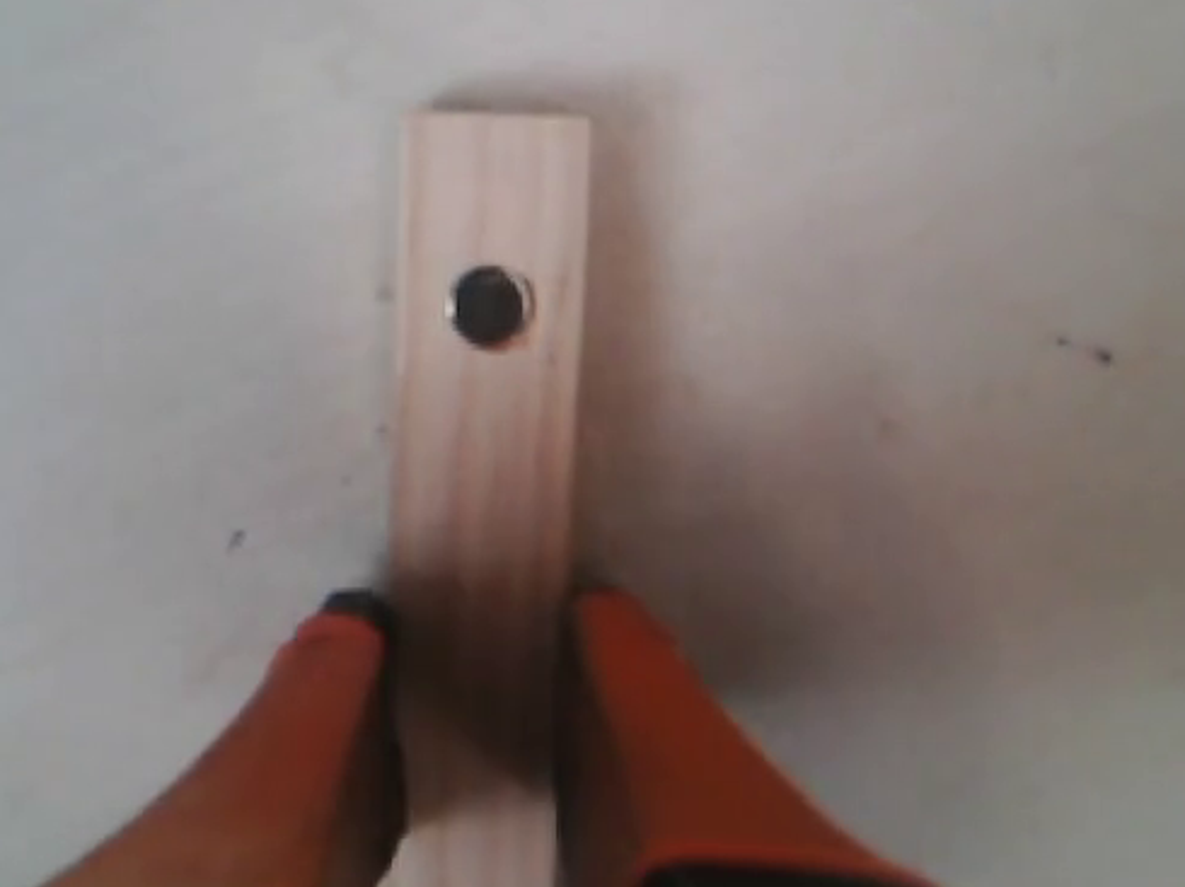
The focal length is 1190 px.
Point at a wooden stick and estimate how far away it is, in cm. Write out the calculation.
Pixel: (494, 182)
Opposite edges: (389, 550), (570, 558)
Apparent size = √((570 − 389)² + (558 − 550)²) = 181 px
Physical size ≈ 1.7 cm
Depth = focal length × physical size ÷ apparent size = 1190 × 1.7 ÷ 181 = 11.2 cm
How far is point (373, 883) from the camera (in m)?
0.069
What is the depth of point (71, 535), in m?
0.124
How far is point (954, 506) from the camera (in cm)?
12.8
